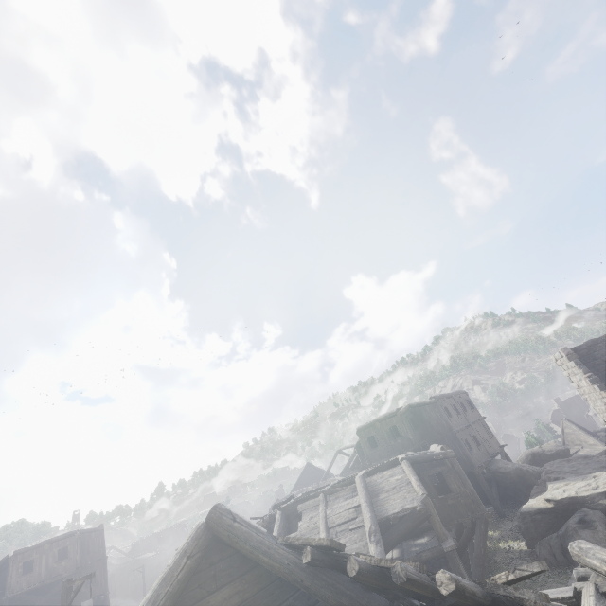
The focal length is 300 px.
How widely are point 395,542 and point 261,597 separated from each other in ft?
30.3

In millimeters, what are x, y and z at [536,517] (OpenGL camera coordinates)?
(11476, -10545, -14898)

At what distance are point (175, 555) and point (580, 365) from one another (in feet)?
80.0

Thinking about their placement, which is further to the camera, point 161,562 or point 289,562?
point 161,562

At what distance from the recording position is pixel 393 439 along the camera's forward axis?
80.6 feet

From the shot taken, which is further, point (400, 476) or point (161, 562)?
point (161, 562)

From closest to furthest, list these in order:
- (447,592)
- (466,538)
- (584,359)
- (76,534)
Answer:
1. (447,592)
2. (466,538)
3. (584,359)
4. (76,534)

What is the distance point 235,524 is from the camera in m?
5.39

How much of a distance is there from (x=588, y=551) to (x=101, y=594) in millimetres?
41502

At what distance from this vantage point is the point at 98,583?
2906 cm

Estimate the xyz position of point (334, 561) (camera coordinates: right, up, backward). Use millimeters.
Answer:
(533, -4338, -5094)

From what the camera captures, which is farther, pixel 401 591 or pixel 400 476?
pixel 400 476

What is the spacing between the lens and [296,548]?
5.39 m

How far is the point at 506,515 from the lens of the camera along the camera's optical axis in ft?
69.5

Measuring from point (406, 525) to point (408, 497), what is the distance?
104 cm

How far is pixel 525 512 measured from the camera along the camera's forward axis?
15.2m

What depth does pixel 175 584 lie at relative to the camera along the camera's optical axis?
4699 millimetres

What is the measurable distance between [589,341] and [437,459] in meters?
15.1

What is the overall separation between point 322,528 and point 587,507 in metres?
12.2

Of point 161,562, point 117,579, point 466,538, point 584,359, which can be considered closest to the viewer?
point 466,538

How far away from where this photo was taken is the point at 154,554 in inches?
2416

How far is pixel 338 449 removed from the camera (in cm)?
4372

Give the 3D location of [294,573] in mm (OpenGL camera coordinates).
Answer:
(-130, -4377, -4906)
